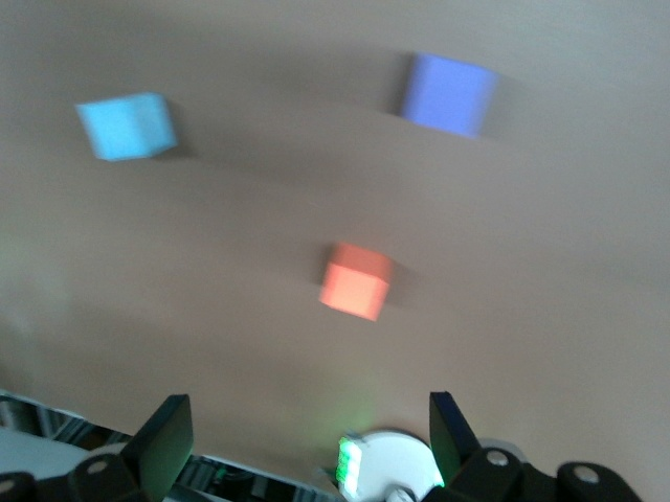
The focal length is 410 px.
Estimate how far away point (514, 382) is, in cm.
58.7
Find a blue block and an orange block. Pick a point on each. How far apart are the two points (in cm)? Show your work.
Blue block: at (127, 128), depth ~ 44.4 cm
Orange block: at (357, 277), depth ~ 48.2 cm
Difference in the image plane ~ 30.6 cm
Depth difference = 48.2 - 44.4 = 3.8 cm
Straight-line distance = sqrt(difference in the image plane**2 + depth difference**2) = sqrt(30.6**2 + 3.8**2) = 30.8 cm
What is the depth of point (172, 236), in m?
0.58
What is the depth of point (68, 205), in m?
0.59
